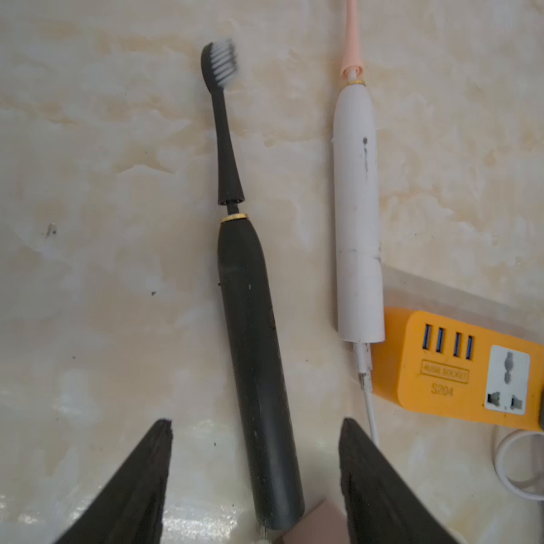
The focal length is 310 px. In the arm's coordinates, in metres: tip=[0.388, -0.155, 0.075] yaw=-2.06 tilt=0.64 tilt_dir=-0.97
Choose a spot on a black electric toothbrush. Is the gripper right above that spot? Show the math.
Black electric toothbrush: at (278, 495)
Where the gripper would land: (217, 383)
Offset right in the picture: about 0.024 m
Offset up in the picture: about -0.043 m
Picture right, in the arm's axes = (cos(yaw), sin(yaw)) = (cos(-2.06), sin(-2.06)) = (-0.470, -0.883)
Picture up, in the arm's axes = (-sin(yaw), cos(yaw)) = (0.883, -0.470)
Move = offset right * picture right + offset up * picture up = 0.024 * (-0.470, -0.883) + (-0.043) * (0.883, -0.470) = (-0.049, -0.001) m
Target = tip + move = (0.388, -0.155) + (-0.049, -0.001) = (0.339, -0.156) m
Length of the move = sqrt((-0.049)^2 + (-0.001)^2) = 0.049 m
Lined up (within 0.02 m)? 0.049 >= 0.02, so no
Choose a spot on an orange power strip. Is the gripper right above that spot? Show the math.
Orange power strip: at (453, 369)
Where the gripper would land: (217, 383)
Offset right in the picture: about 0.122 m
Offset up in the picture: about 0.005 m
Picture right, in the arm's axes = (cos(yaw), sin(yaw)) = (cos(-2.06), sin(-2.06)) = (-0.470, -0.883)
Picture up, in the arm's axes = (-sin(yaw), cos(yaw)) = (0.883, -0.470)
Move = offset right * picture right + offset up * picture up = 0.122 * (-0.470, -0.883) + 0.005 * (0.883, -0.470) = (-0.053, -0.110) m
Target = tip + move = (0.388, -0.155) + (-0.053, -0.110) = (0.335, -0.265) m
Length of the move = sqrt((-0.053)^2 + (-0.110)^2) = 0.122 m
Lined up (within 0.02 m)? 0.122 >= 0.02, so no
